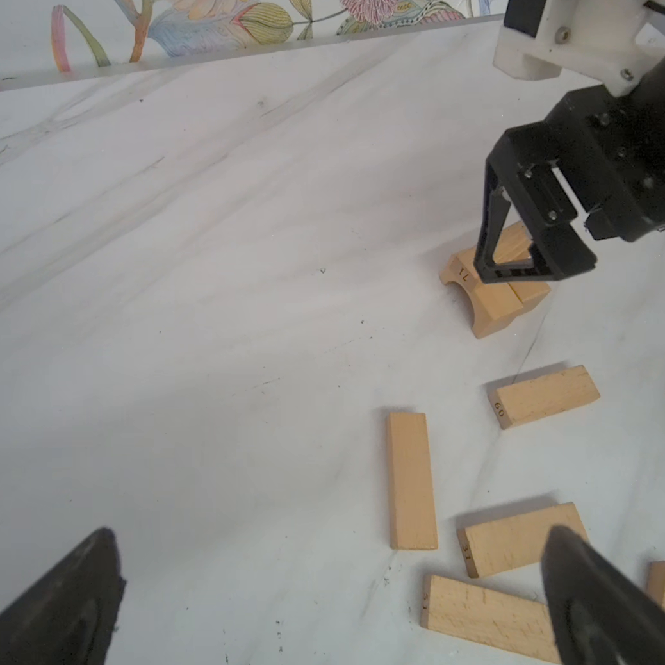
Input: Are both of these false from the camera's view: 'the plain wood block at (503,544) is left of the gripper' and 'the gripper is right of the plain wood block at (503,544)'?
Output: yes
Input: To spot the plain wood block at (503,544) near the end of an edge-to-edge sweep of the photo, should the sweep begin at the right or left edge?
Output: left
